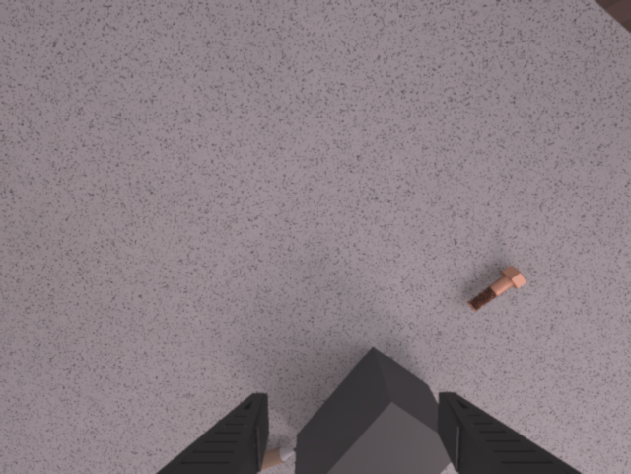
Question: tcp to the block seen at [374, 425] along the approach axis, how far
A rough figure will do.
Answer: 4 cm ahead.

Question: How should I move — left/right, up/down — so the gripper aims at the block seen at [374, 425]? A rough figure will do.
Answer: Shift it 1 cm right and 3 cm down.

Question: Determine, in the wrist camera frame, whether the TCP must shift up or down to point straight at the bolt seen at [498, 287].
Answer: I'd say up.

